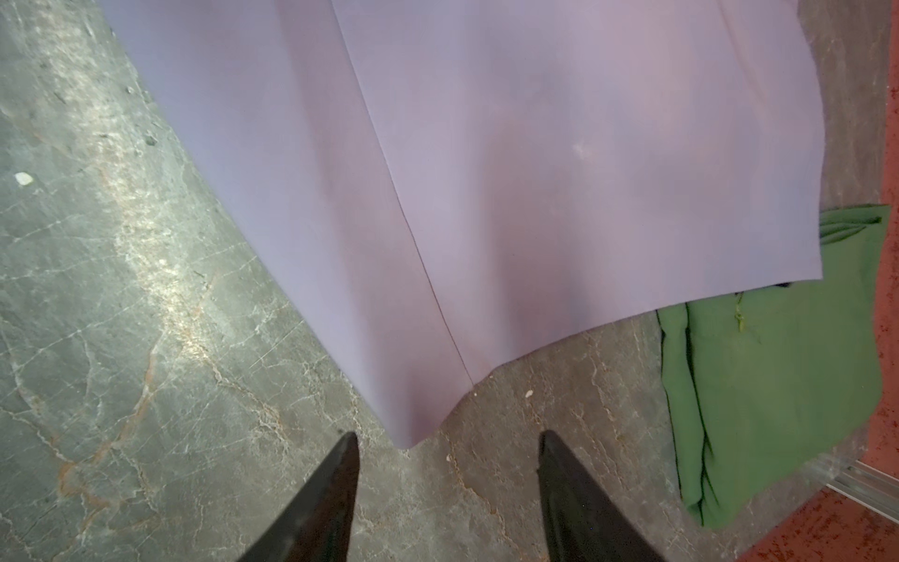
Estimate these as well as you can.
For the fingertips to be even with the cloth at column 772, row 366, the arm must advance 13 cm.
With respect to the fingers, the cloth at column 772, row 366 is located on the right.
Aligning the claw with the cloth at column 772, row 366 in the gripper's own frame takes 26 cm right and 8 cm down.
